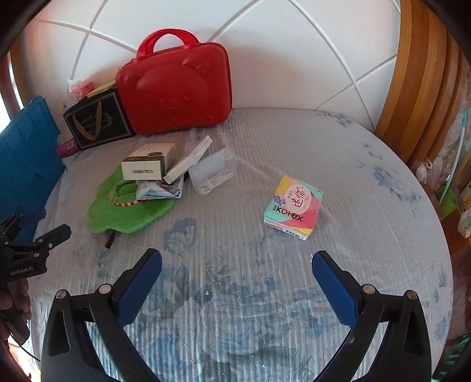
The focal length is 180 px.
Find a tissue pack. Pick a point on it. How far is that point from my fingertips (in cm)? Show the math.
Where the fingertips would meet: at (236, 248), depth ≈ 12.9 cm
Tissue pack: at (293, 207), depth ≈ 25.1 cm
Ahead = object depth - fingertip depth = 25.1 - 12.9 = 12.2 cm
Right of the fingertips ≈ 8.3 cm
Down from the fingertips ≈ -2.4 cm
Total distance = √(ahead² + right² + down²) = √(12.2² + 8.3² + (-2.4)²) = 14.9 cm
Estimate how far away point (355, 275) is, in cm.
22.0
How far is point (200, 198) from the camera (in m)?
0.329
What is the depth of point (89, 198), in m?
0.345
